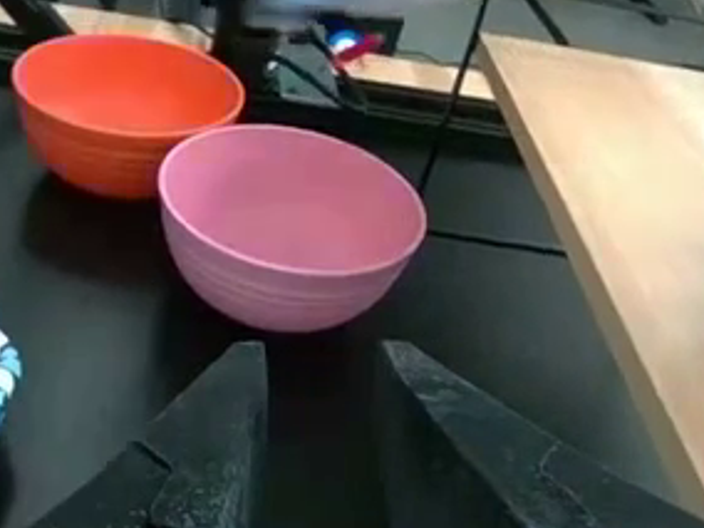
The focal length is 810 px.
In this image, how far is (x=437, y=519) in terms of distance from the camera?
84 mm

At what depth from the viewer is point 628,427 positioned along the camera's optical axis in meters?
0.469

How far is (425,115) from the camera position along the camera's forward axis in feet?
2.436

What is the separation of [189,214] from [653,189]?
24.5 cm

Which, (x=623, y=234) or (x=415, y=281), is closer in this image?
(x=623, y=234)

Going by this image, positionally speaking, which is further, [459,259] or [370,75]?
[370,75]

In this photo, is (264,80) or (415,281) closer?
(415,281)

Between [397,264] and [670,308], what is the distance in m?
0.158

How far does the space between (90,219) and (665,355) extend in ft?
1.214

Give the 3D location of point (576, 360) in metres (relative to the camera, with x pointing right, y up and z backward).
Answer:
(0.135, -0.059, -0.510)

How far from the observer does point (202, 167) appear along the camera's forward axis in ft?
1.556

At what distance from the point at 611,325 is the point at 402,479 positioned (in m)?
0.208

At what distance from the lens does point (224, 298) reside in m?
0.418

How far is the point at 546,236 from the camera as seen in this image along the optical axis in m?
0.629

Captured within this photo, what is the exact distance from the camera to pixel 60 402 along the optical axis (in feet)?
1.248

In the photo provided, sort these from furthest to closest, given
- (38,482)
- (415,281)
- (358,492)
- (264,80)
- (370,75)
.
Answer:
1. (370,75)
2. (264,80)
3. (415,281)
4. (358,492)
5. (38,482)

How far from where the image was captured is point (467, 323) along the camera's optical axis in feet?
1.692

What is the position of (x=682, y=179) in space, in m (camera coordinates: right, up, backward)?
(0.151, 0.039, -0.387)

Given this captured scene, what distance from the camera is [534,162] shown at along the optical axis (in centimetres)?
38.8

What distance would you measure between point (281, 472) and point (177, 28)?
0.557 metres

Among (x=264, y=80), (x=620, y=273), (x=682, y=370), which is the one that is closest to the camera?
(x=682, y=370)

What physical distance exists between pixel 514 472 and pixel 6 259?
446 millimetres

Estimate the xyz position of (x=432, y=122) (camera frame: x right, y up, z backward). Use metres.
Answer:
(0.070, 0.127, -0.730)
